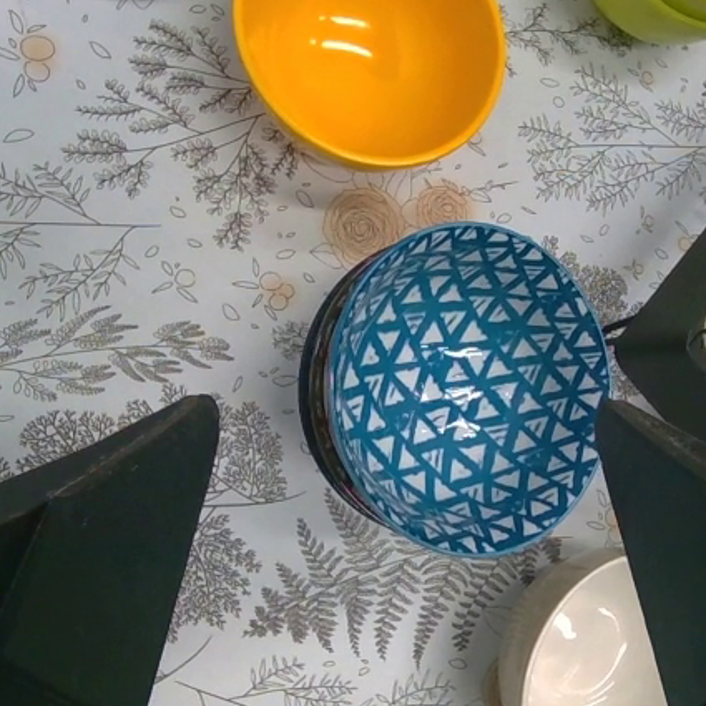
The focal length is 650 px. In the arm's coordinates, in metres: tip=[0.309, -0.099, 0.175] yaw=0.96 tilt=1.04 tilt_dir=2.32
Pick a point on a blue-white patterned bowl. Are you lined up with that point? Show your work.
Blue-white patterned bowl: pixel (470, 374)
Going straight down, the gripper lands at: (343, 413)
Error right in the image ≈ 0.068 m
Error up in the image ≈ 0.017 m
Image right, in the arm's axes = (cos(yaw), sin(yaw)) = (cos(0.96), sin(0.96)) = (0.574, 0.819)
Image up, in the arm's axes = (-sin(yaw), cos(yaw)) = (-0.819, 0.574)
Move = error right × image right + error up × image up = 0.068 × (0.574, 0.819) + 0.017 × (-0.819, 0.574) = (0.025, 0.065) m
Target = tip + move = (0.309, -0.099) + (0.025, 0.065) = (0.334, -0.034) m
Length of the move = √(0.025² + 0.065²) = 0.070 m
Lined up (within 0.02 m)? 0.070 ≥ 0.02, so no
